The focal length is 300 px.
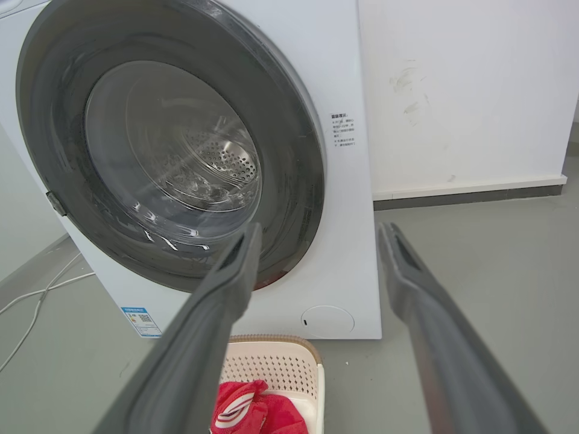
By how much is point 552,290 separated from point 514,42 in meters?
0.687

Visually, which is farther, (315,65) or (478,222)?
(478,222)

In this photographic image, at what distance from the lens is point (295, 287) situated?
594mm

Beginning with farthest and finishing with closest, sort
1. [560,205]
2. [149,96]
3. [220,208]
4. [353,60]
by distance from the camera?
[560,205]
[220,208]
[149,96]
[353,60]

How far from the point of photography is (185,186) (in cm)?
58.7

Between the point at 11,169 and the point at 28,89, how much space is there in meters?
1.006

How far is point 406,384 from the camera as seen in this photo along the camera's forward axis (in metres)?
0.575

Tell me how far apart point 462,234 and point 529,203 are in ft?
1.016

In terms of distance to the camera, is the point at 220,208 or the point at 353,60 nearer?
the point at 353,60

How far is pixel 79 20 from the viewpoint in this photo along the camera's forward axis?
36.1 cm

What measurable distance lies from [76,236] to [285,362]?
490 millimetres

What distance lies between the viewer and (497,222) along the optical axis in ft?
3.024

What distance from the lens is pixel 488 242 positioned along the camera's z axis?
856 millimetres

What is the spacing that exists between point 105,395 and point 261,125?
725mm

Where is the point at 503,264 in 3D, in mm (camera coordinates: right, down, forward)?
(589, 133, 771)

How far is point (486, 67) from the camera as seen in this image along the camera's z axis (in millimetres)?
817

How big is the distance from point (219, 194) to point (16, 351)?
0.866 m

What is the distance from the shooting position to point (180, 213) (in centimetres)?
61.4

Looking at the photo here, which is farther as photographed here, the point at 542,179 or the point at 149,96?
the point at 542,179

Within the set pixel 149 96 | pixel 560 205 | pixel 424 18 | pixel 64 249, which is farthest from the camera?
pixel 64 249

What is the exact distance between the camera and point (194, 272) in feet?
1.834

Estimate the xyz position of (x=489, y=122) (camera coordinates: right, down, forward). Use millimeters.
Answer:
(638, -303, 893)

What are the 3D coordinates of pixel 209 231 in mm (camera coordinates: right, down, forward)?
(-151, 28, 580)
